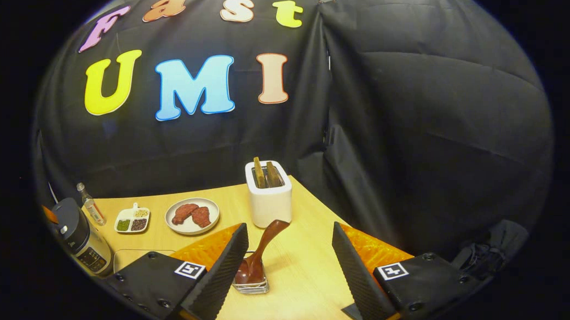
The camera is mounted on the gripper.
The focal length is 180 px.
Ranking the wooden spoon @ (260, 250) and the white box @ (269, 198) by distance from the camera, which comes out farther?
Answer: The white box.
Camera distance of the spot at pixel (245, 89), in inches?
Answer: Approximately 28.9 in.
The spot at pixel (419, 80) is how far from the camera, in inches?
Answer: Approximately 18.6 in.
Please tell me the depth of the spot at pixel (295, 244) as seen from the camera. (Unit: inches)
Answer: Approximately 17.3 in.
